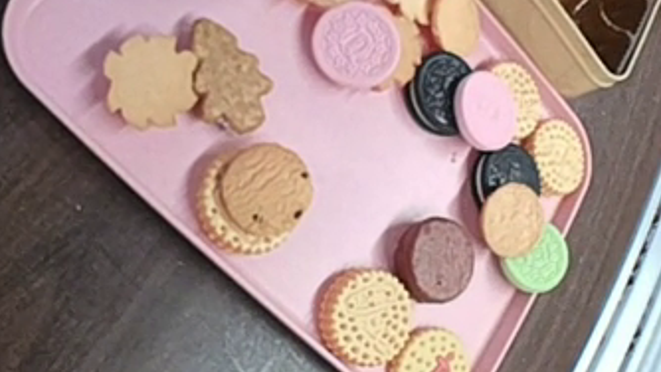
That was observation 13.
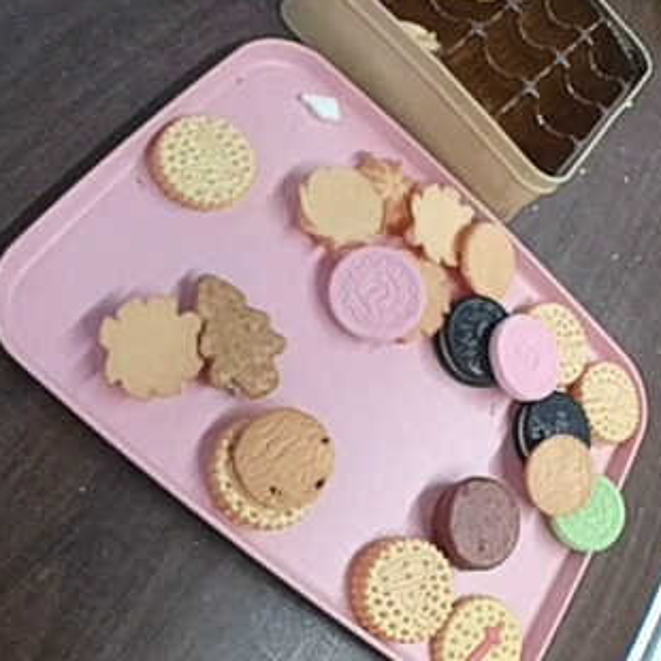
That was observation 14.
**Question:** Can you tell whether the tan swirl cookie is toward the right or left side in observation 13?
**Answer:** left

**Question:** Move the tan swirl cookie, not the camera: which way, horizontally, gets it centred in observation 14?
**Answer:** right

